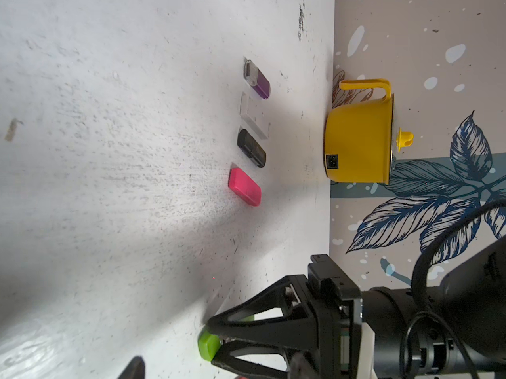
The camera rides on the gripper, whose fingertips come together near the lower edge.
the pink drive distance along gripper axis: 164 mm
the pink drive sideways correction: Right 24 mm
